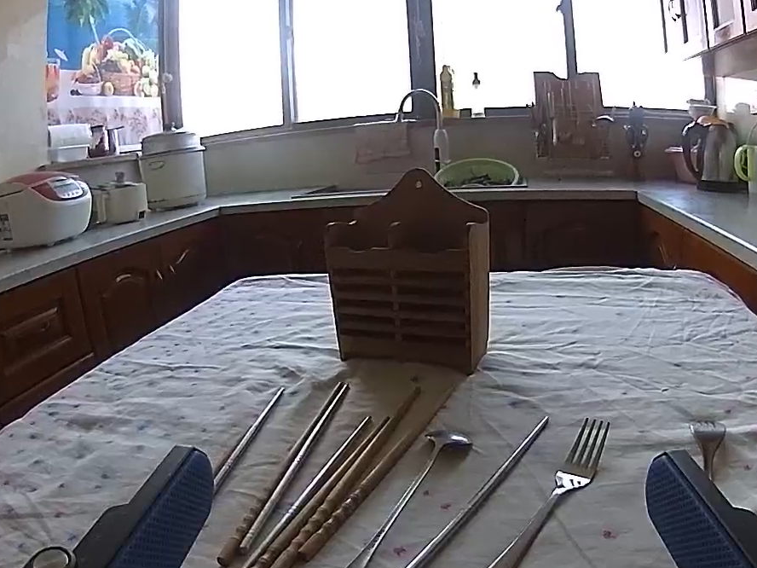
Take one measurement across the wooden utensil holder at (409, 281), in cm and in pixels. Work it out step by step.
Physical span ≈ 19.2 cm
Opposite edges: (405, 361), (408, 171)
Span in pixels = √((408 − 405)² + (361 − 171)²) = 190 px
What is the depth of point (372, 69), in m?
2.283
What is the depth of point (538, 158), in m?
1.982
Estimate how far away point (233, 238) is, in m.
1.791
